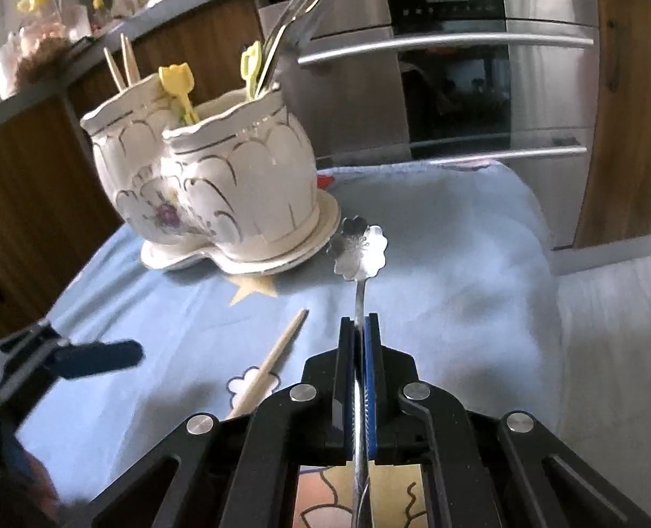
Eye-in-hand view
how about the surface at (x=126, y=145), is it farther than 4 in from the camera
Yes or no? Yes.
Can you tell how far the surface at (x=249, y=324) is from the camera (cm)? Depth: 21 cm.
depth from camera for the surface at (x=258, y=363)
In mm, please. 182 mm.
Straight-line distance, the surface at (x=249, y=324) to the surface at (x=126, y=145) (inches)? Roughly 6 in in a straight line.
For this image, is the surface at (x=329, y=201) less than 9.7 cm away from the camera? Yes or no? No.
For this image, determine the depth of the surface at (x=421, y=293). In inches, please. Estimated at 7 in.
